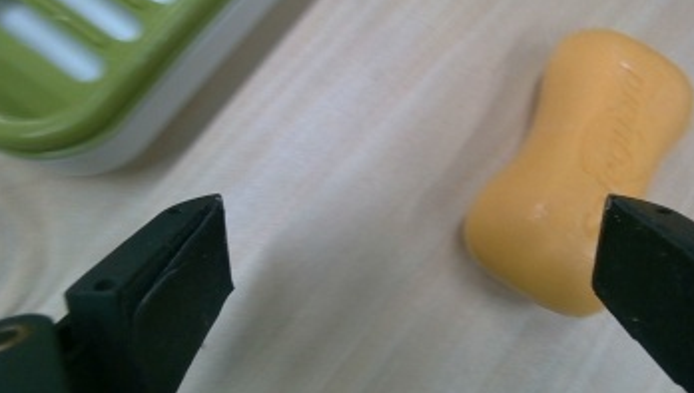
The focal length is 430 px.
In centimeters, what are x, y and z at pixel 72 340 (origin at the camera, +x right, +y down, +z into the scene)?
(-3.9, 2.0, 6.3)

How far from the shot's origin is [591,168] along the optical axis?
12.4cm

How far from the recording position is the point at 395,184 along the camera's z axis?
0.147 meters

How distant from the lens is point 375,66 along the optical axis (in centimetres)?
15.4

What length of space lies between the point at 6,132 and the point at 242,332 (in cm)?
8.0

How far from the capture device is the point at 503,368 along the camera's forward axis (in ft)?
0.453

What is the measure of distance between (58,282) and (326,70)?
0.107 meters

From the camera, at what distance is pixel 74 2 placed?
142 millimetres

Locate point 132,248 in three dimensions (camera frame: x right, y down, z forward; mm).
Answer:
(-35, 8, 72)

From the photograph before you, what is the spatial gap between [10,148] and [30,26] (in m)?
0.059

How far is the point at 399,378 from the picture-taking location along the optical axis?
0.448ft

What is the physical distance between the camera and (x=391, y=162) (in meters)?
0.148

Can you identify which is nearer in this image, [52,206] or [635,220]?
[635,220]

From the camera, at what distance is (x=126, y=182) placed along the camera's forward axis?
0.459 ft

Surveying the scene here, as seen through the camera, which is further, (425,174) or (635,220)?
(425,174)

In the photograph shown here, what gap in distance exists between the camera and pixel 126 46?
0.372ft

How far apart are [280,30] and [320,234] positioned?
73 millimetres

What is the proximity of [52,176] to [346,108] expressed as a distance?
0.095 m

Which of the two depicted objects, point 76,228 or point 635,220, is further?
point 76,228

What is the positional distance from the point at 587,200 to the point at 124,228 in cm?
13.9

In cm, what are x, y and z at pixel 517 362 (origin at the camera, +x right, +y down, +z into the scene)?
(5.5, 5.4, 13.9)
